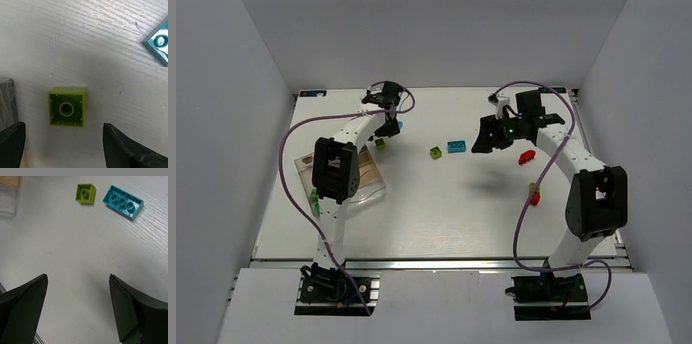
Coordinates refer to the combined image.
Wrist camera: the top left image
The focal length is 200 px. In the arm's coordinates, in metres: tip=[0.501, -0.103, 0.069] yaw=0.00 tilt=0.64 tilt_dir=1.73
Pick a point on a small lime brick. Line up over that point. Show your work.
Small lime brick: at (67, 107)
Going straight down, the gripper lands at: (68, 115)
Gap right in the image ≈ -0.001 m
Gap up in the image ≈ 0.006 m
Image right, in the arm's axes = (cos(yaw), sin(yaw)) = (cos(0.00), sin(0.00)) = (1.000, 0.000)
Image up, in the arm's axes = (-sin(yaw), cos(yaw)) = (0.000, 1.000)
Move = gap right · image right + gap up · image up = -0.001 · (1.000, 0.000) + 0.006 · (0.000, 1.000) = (-0.001, 0.006) m
Goal = tip + move = (0.501, -0.103) + (-0.001, 0.006) = (0.500, -0.097) m
Distance to move = √((-0.001)² + 0.006²) = 0.006 m
Lined up before moving (within 0.02 m)? 0.006 < 0.02, so yes
